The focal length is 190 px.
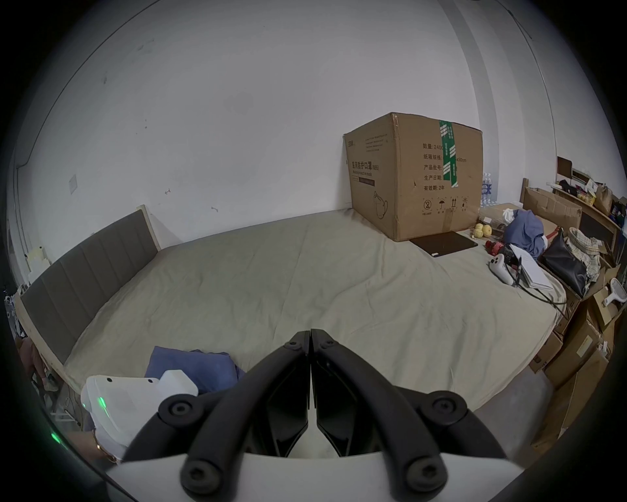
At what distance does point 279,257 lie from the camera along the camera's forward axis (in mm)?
722

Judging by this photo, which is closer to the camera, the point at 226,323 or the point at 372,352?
the point at 372,352

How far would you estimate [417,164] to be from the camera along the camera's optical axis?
0.57 m

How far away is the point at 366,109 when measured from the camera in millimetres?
952

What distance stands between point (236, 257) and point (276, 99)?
96.8cm

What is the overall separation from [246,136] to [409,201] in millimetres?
993

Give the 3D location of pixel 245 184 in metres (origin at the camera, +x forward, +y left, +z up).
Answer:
(1.091, 0.436, 0.429)

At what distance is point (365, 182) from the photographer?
910 mm

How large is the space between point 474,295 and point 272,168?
1.18 meters

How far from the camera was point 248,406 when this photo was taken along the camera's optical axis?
0.146 ft

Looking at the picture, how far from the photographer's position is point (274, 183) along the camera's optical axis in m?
1.12

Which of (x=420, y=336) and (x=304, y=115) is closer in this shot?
(x=420, y=336)

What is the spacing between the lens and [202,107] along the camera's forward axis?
806 millimetres

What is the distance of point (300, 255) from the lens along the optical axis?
0.70 m

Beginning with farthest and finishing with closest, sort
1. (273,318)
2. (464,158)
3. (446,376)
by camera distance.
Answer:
(464,158), (273,318), (446,376)

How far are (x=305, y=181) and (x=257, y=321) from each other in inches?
37.29

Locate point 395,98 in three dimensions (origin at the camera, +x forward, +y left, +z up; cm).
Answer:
(90.7, -56.5, 105.2)

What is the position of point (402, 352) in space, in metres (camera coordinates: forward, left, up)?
(0.300, -0.171, -0.194)

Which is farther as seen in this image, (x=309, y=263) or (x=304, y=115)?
(x=304, y=115)

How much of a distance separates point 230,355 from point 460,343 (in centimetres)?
49.2

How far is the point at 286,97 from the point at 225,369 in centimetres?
130.6

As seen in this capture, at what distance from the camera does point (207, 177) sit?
3.364 feet

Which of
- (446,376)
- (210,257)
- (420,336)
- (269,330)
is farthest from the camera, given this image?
(210,257)
